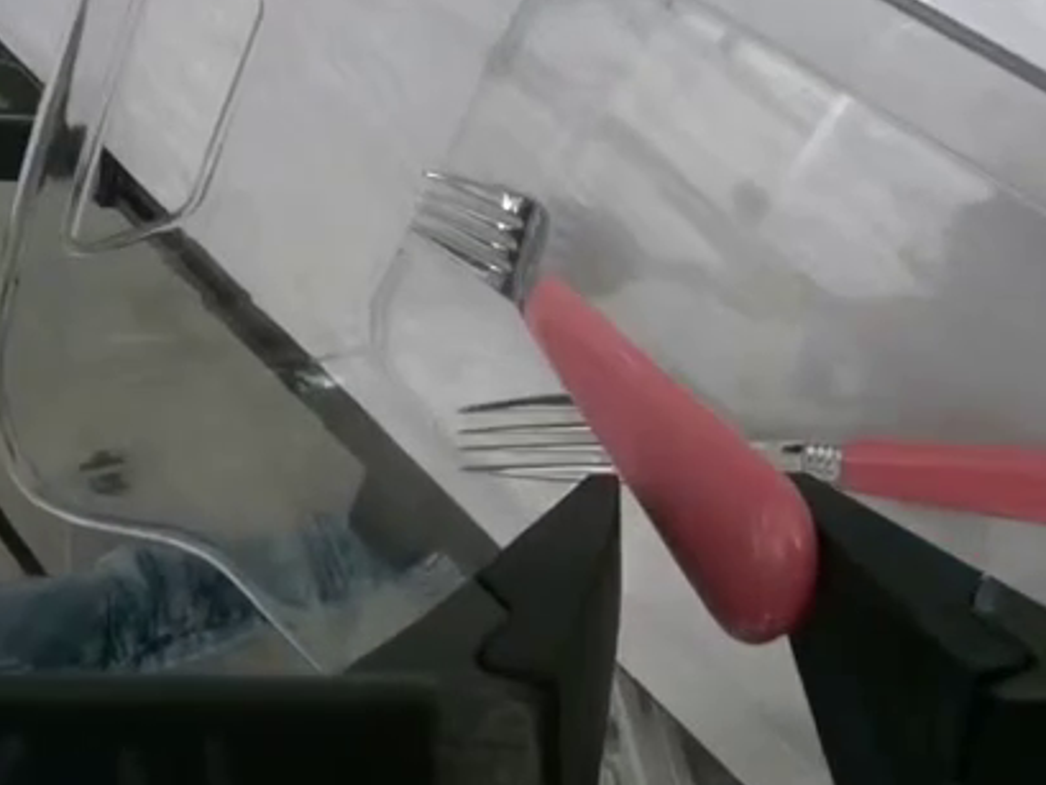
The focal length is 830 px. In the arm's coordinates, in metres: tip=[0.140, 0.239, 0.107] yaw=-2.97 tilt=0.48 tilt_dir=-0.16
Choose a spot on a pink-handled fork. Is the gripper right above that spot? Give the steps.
Pink-handled fork: at (650, 420)
Spot straight below the gripper: (694, 503)
Gap right in the image ≈ -0.008 m
Gap up in the image ≈ 0.010 m
Image right, in the arm's axes = (cos(yaw), sin(yaw)) = (cos(-2.97), sin(-2.97)) = (-0.985, -0.171)
Image up, in the arm's axes = (-sin(yaw), cos(yaw)) = (0.171, -0.985)
Move = gap right × image right + gap up × image up = -0.008 × (-0.985, -0.171) + 0.010 × (0.171, -0.985) = (0.010, -0.008) m
Target = tip + move = (0.140, 0.239) + (0.010, -0.008) = (0.150, 0.231) m
Length of the move = √(0.010² + (-0.008)²) = 0.013 m
Lined up (within 0.02 m)? 0.013 < 0.02, so yes
